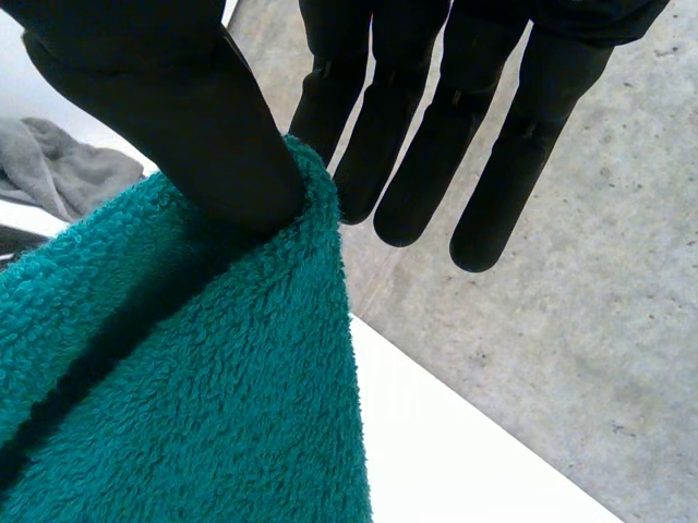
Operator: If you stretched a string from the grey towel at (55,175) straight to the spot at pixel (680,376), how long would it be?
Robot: About 0.892 m
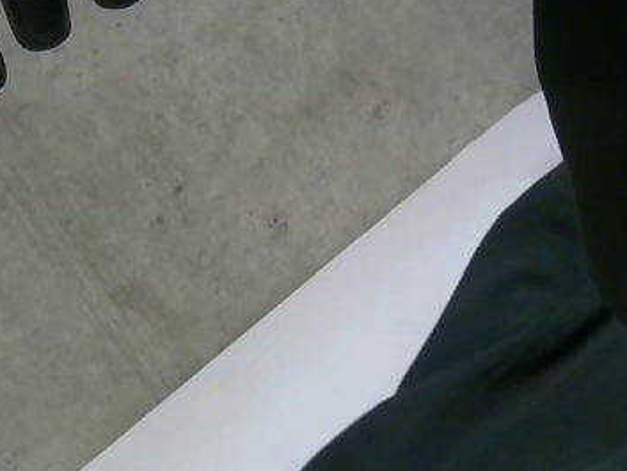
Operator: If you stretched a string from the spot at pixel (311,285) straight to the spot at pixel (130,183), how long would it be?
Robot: About 0.224 m
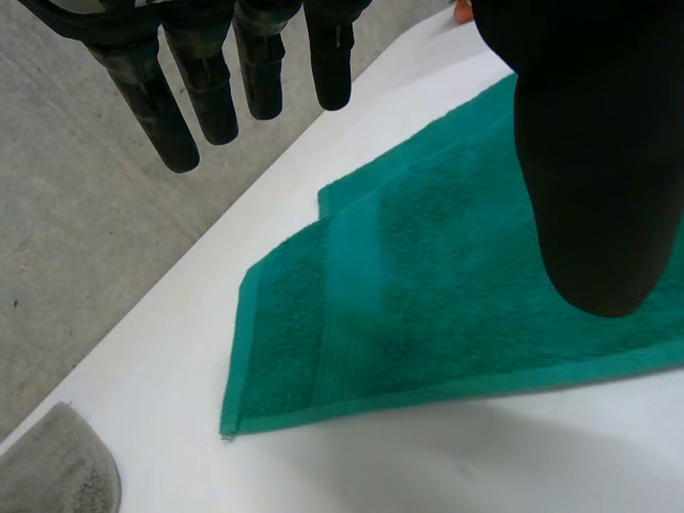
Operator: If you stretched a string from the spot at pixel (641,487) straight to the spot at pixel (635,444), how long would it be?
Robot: About 0.014 m
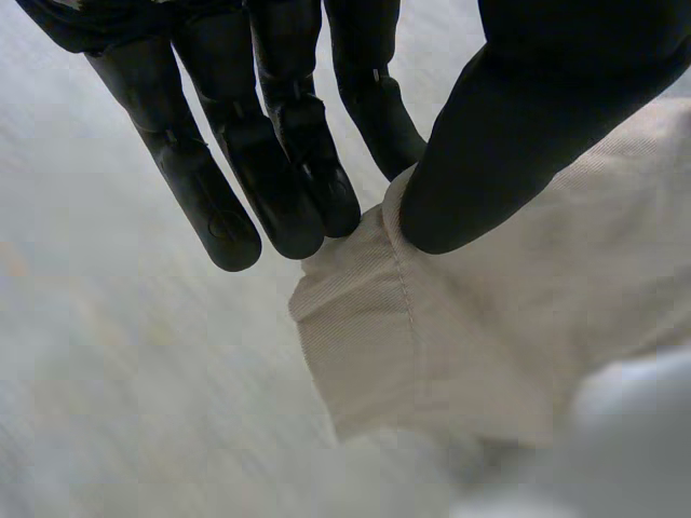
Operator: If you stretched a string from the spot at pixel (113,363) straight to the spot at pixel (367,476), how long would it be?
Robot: About 0.335 m
